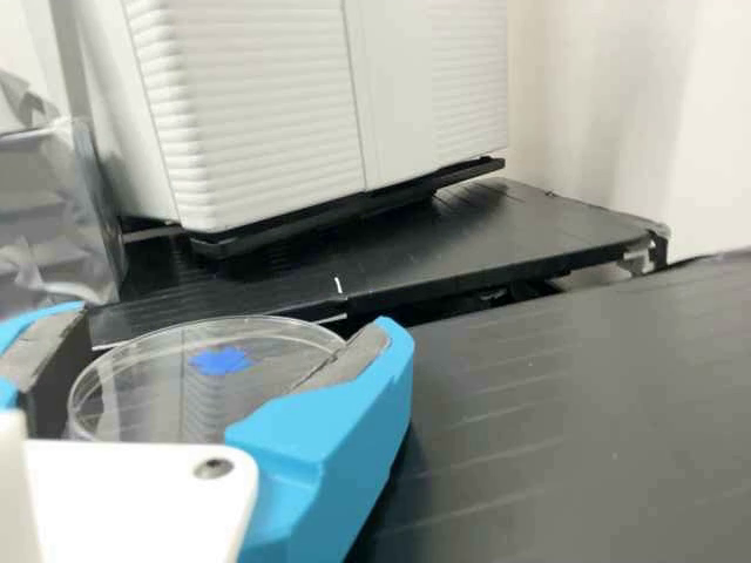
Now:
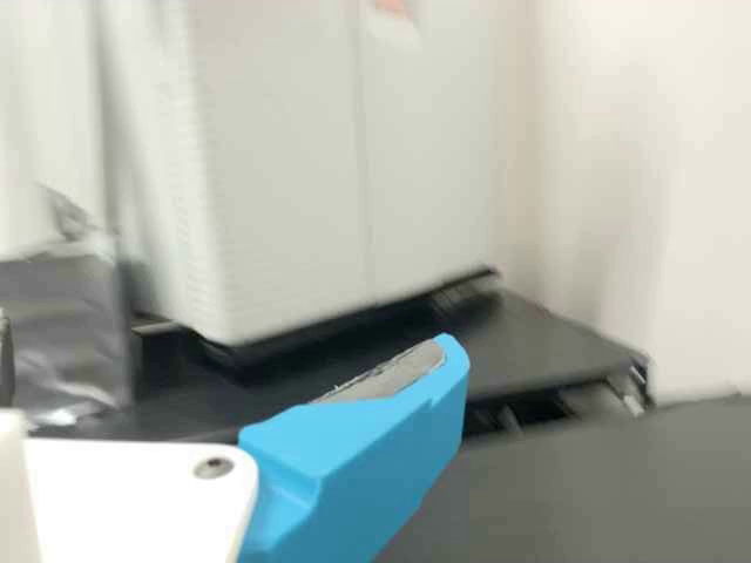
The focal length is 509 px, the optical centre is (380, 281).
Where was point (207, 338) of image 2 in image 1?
[190, 230]
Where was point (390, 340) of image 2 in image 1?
[387, 231]
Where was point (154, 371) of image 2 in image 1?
[144, 271]
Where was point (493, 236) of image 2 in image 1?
[496, 117]
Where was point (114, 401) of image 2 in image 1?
[102, 299]
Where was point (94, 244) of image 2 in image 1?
[56, 129]
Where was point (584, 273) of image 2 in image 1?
[595, 150]
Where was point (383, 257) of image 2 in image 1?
[375, 139]
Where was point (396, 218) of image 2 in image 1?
[388, 95]
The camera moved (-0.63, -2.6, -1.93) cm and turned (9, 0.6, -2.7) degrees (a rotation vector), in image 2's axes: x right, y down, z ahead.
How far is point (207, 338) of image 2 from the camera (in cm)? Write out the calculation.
Same point in image 1: (190, 230)
Lens distortion: small
Corrected for the turn = (190, 230) rotated by (-9, -0.6, 2.7) degrees = (186, 301)
Parallax in y = 301 - 338 = -37 px
Pixels from centre = 301 - 281 = 20 px
Depth = (focal length * move down - pixels from centre * move ahead) / parallax = (509 * (-2.6) - 20 * (-1.93)) / (-37) = (-1323.4 - (-38.6)) / (-37) = -1284.8 / (-37) = 34.7 cm
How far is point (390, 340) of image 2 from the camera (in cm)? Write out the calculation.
Same point in image 1: (387, 231)
Lens distortion: small
Corrected for the turn = (387, 231) rotated by (-9, -0.6, 2.7) degrees = (382, 311)
Parallax in y = 311 - 340 = -29 px
Pixels from centre = 311 - 281 = 30 px
Depth = (focal length * move down - pixels from centre * move ahead) / parallax = (509 * (-2.6) - 30 * (-1.93)) / (-29) = (-1323.4 - (-57.9)) / (-29) = -1265.5 / (-29) = 43.6 cm
